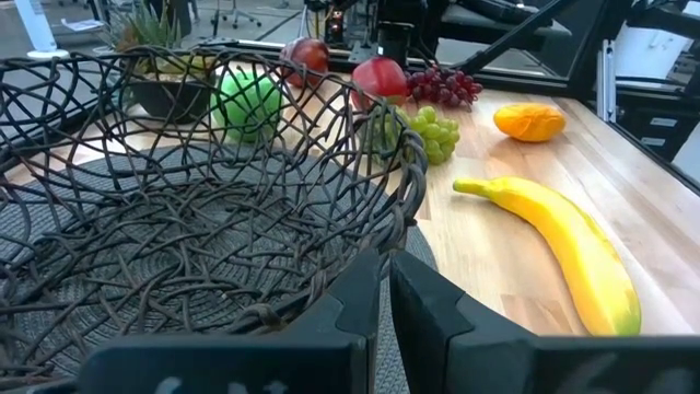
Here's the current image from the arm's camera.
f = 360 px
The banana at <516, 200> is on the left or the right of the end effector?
right

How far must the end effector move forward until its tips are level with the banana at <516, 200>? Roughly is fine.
17 centimeters

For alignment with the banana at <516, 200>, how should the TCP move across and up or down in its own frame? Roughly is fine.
right: 12 centimeters / down: 4 centimeters

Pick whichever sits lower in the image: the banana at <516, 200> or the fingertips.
the fingertips

